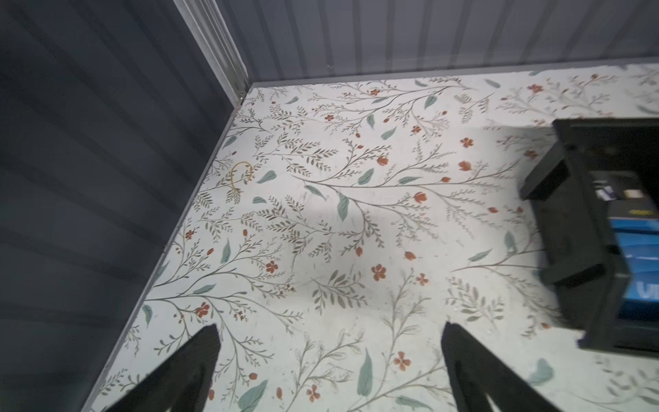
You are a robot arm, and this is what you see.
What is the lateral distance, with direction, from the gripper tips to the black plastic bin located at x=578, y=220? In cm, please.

20.2 right

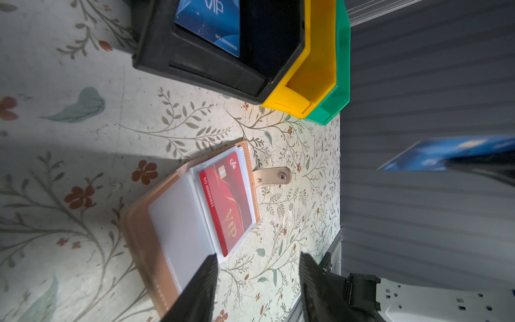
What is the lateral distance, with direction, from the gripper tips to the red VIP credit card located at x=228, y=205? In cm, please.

2.8 left

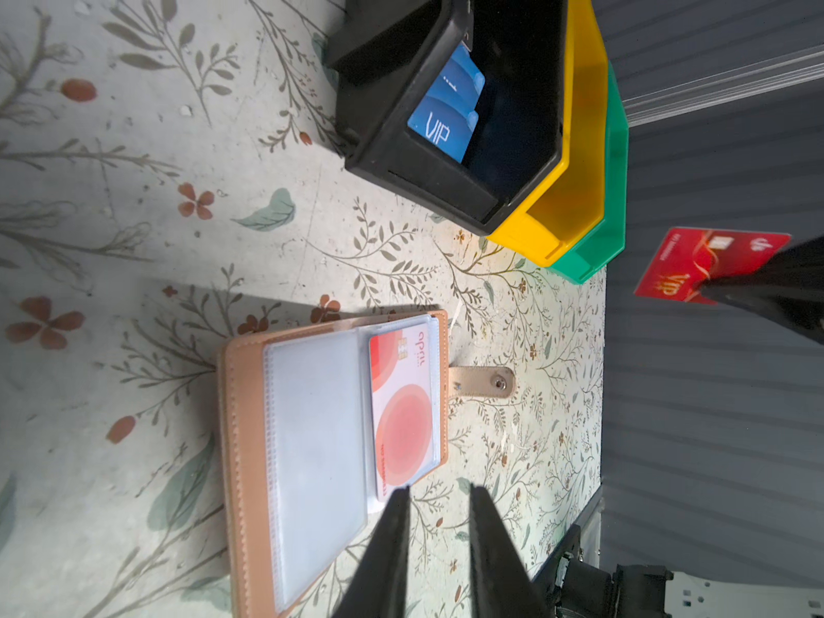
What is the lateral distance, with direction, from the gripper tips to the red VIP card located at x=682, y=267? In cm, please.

15.7 right

